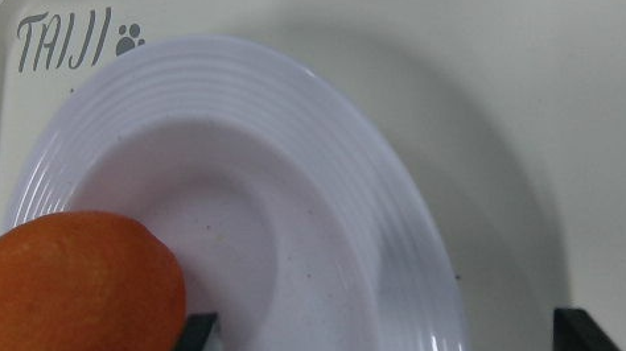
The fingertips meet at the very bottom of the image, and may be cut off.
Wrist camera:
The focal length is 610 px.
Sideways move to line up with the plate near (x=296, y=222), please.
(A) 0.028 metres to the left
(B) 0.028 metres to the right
A
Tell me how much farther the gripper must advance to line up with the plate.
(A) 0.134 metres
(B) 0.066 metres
B
